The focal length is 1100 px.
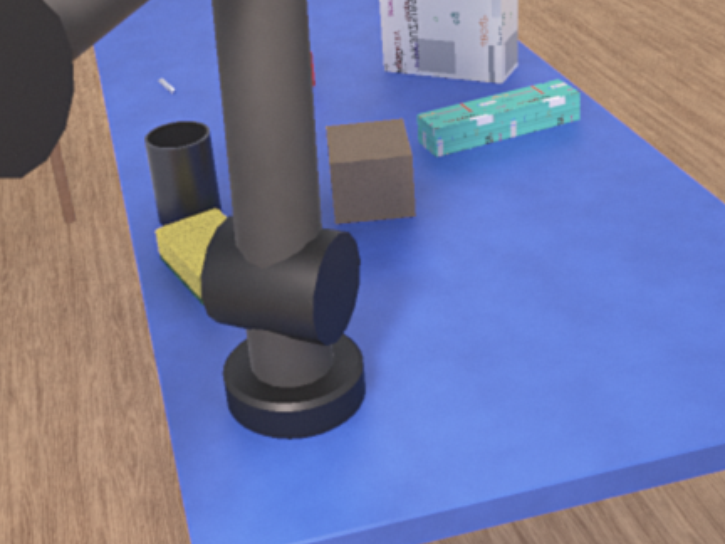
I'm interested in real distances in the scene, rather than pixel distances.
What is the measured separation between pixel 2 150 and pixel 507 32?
3.310 ft

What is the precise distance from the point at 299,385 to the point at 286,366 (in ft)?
0.068

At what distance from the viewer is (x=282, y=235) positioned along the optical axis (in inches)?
31.10

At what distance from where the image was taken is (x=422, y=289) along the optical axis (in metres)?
1.024

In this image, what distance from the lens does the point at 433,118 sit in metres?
1.251

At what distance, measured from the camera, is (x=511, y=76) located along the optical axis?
1.427 meters

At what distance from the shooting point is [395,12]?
1420 millimetres

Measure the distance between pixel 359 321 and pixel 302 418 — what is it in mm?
163

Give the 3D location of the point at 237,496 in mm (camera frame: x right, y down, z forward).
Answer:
(-92, 163, 812)

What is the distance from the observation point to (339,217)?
3.710ft

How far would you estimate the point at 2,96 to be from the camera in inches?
18.57

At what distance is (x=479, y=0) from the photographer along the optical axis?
1.362 metres

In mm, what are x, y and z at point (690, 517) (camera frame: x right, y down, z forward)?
(463, 347, 1644)

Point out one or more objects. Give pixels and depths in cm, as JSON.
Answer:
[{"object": "mug", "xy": [182, 170], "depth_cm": 110.7}, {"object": "box", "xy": [497, 118], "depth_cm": 125.5}]
